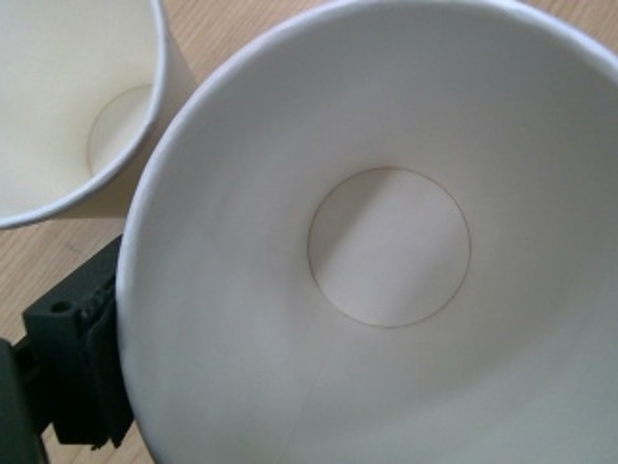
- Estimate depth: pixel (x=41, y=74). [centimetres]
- Depth: 14.0 cm.
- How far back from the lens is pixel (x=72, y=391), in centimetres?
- It's roughly 6.4 cm from the lens.
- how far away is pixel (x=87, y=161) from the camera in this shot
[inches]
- 7.0 in from the camera.
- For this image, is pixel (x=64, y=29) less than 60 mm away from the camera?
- No
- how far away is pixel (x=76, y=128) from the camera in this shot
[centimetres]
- Around 16.9 cm.
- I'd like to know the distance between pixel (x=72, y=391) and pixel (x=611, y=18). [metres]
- ~0.226 m
